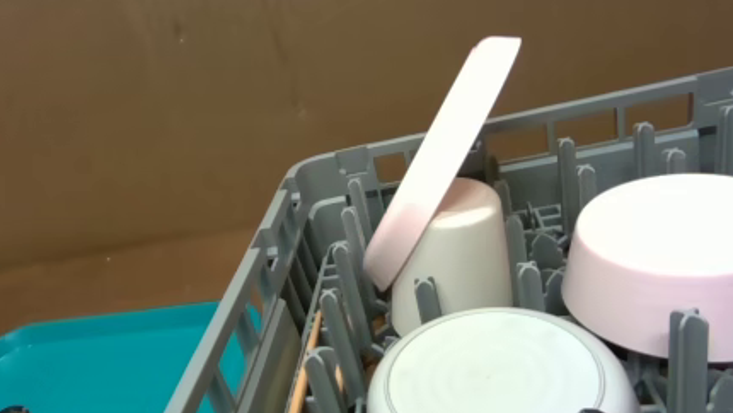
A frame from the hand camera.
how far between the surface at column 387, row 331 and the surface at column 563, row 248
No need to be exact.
About 154 mm
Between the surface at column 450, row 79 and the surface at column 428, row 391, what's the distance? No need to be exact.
About 419 mm
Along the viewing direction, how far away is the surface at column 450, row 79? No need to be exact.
About 577 mm
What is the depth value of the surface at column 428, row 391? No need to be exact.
About 211 mm
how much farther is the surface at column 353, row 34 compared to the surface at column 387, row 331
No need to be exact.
About 185 mm
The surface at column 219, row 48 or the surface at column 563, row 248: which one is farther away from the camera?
The surface at column 219, row 48
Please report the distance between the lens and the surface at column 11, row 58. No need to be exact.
About 591 mm
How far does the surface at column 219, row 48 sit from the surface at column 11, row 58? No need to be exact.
About 249 mm
